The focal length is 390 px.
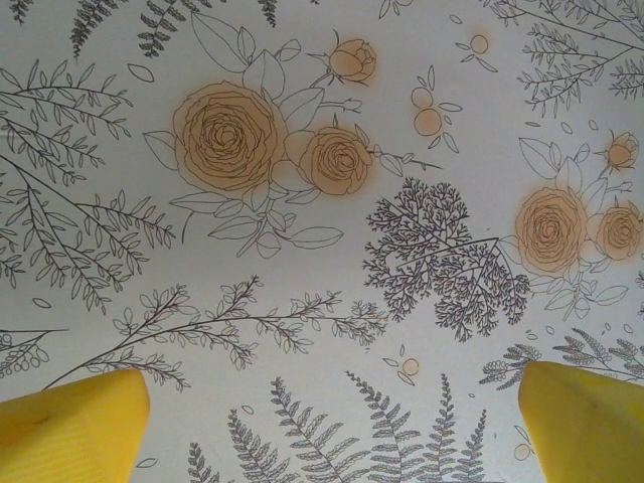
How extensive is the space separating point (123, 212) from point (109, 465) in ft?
0.270

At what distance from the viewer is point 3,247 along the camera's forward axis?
0.126 m

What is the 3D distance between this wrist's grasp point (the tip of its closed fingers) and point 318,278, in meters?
0.063

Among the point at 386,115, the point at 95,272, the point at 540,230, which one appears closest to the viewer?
the point at 95,272

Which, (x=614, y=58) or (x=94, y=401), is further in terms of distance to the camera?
(x=614, y=58)

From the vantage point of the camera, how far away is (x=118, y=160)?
0.438 ft

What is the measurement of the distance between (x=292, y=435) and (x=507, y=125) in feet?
0.521

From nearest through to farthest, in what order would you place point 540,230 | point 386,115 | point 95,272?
1. point 95,272
2. point 386,115
3. point 540,230

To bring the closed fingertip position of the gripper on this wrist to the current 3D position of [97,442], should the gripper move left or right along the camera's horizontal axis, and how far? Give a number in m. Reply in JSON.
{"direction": "left", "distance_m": 0.047}

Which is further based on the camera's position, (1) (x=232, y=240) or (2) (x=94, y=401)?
(1) (x=232, y=240)

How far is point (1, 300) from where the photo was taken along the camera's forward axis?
4.98 inches

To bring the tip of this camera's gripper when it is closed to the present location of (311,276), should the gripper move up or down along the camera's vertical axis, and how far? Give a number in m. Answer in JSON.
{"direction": "up", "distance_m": 0.021}

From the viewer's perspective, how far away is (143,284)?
137mm

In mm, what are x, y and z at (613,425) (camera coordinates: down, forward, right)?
(30, 65, 48)

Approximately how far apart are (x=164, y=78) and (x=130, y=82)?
1.1 cm

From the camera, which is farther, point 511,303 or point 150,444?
point 511,303

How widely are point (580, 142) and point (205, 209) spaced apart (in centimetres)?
17.1

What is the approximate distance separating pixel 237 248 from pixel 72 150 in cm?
6.3

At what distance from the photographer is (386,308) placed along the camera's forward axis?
161mm

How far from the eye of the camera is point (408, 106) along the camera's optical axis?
0.159m

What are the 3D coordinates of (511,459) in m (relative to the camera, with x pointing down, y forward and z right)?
(0.101, 0.180, 0.086)

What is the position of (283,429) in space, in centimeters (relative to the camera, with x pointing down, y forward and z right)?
(7.3, 15.2, -1.6)

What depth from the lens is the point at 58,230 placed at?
0.425ft

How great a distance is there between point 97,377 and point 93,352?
2.20 inches

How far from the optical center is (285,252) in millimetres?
149

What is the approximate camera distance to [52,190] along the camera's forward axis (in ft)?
0.423

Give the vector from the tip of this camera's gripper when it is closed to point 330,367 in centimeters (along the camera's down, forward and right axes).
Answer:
(1.6, 6.2, 0.0)
